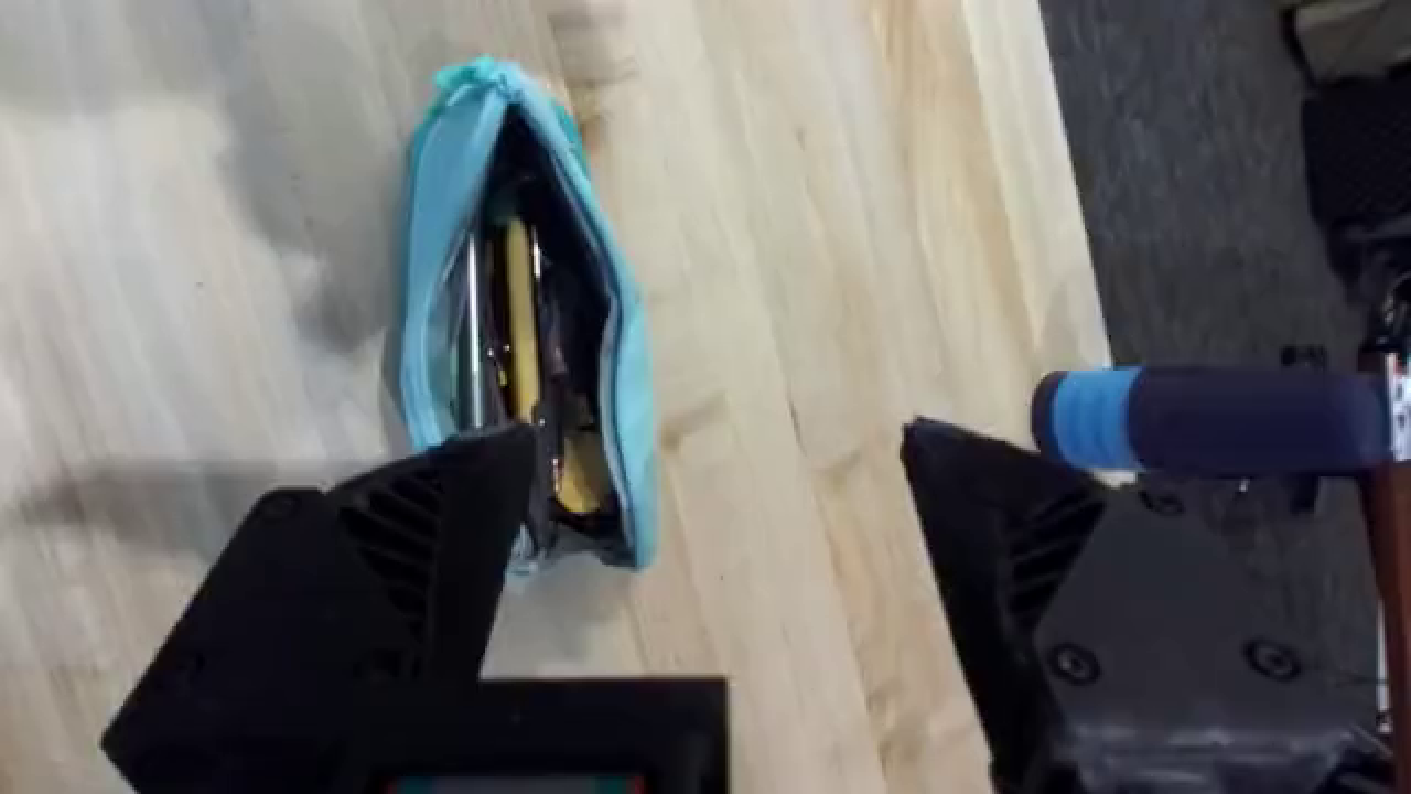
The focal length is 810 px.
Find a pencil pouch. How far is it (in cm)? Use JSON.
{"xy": [521, 349], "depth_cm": 36.3}
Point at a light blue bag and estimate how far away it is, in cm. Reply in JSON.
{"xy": [492, 100], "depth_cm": 31.2}
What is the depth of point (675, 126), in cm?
45.5
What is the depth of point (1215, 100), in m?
2.36
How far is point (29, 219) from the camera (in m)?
0.31
